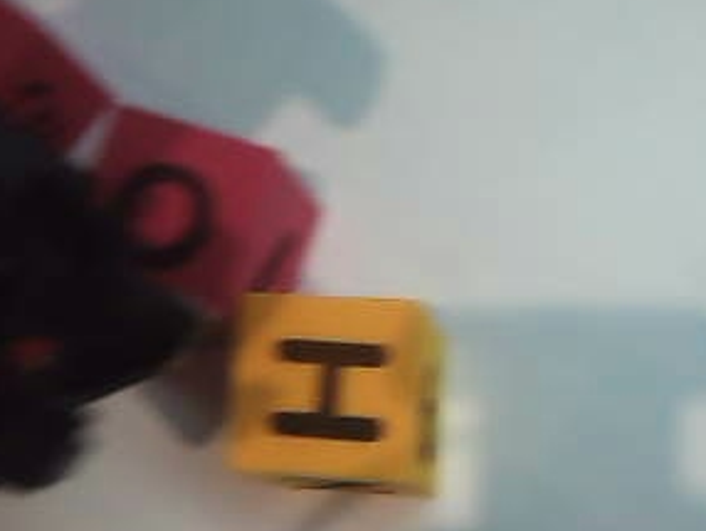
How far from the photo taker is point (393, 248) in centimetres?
36.0

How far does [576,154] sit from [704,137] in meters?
0.040

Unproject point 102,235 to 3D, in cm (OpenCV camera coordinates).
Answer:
(-4.3, -0.5, 20.4)

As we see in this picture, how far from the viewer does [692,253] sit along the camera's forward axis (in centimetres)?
34.0

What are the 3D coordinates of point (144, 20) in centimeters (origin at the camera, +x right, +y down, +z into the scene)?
(-7.0, -8.2, 40.2)

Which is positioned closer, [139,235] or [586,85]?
[139,235]

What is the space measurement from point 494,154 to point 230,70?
9.4 cm

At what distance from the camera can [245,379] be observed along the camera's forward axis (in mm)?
304

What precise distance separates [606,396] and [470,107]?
0.104 m

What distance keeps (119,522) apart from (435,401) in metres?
0.109

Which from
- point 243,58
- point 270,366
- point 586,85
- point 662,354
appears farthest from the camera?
point 243,58

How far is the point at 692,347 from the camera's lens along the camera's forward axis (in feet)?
1.088

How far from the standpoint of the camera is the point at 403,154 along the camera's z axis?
36.9 centimetres

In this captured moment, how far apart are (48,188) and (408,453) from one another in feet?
0.410

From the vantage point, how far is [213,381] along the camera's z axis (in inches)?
14.19

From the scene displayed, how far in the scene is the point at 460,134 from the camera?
36.6 cm

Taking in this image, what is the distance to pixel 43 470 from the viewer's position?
0.186 m

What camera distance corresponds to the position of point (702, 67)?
35.6 centimetres

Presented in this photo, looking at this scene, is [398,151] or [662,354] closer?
[662,354]

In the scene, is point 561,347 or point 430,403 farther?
point 561,347

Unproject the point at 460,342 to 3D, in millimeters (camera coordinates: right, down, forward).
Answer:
(33, 24, 347)

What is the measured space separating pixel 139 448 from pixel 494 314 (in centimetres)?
12.0

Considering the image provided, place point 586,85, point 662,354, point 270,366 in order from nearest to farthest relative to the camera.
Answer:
point 270,366 < point 662,354 < point 586,85
